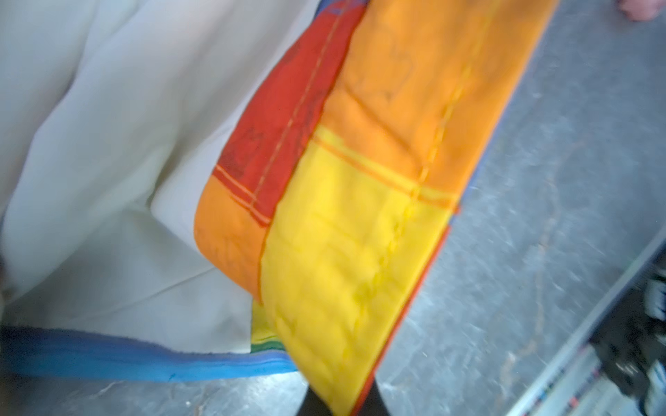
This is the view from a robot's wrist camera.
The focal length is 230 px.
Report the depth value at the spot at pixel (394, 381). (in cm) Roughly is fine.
About 18 centimeters
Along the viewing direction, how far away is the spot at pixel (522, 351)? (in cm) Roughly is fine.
About 21 centimeters
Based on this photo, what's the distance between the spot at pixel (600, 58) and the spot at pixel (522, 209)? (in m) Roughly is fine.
About 0.21 meters
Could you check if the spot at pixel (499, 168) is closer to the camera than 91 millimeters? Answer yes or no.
No
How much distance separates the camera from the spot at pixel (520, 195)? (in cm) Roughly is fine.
About 22 centimeters
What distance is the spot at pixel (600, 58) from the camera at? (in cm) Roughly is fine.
About 26 centimeters
